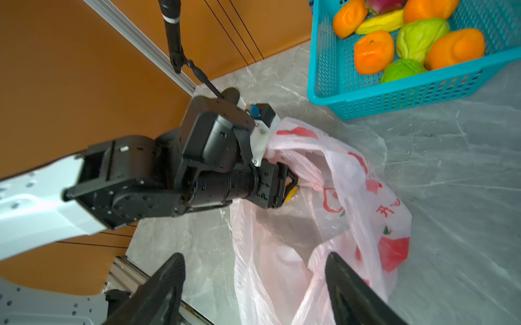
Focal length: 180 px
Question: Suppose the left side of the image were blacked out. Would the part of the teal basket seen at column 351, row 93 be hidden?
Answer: no

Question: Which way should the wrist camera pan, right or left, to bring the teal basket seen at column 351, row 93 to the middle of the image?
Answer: right

